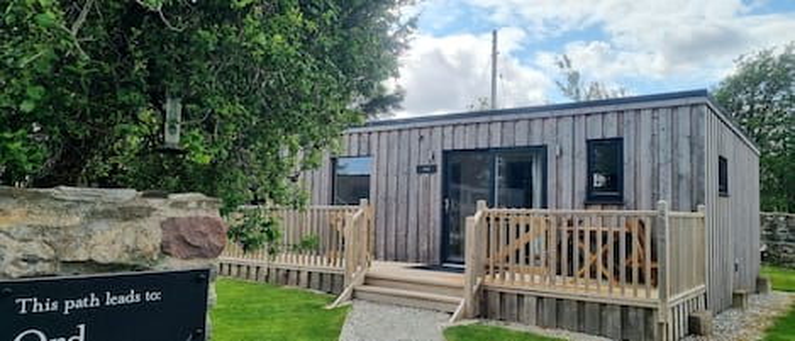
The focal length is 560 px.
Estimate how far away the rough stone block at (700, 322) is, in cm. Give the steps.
Opposite edges: (700, 309), (700, 335)
True size ≈ 28.6 cm
Size in pixels = 335 - 309 = 26 px
Distance = focal length × true size / size in pixels = 560 × 28.6 / 26 = 616.0 cm
